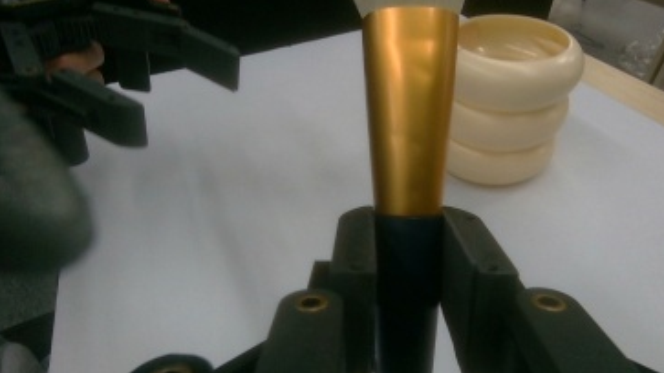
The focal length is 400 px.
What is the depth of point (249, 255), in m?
0.27
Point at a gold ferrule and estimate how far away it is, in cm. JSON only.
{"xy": [410, 33], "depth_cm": 7.3}
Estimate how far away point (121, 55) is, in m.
0.24
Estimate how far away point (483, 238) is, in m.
0.08
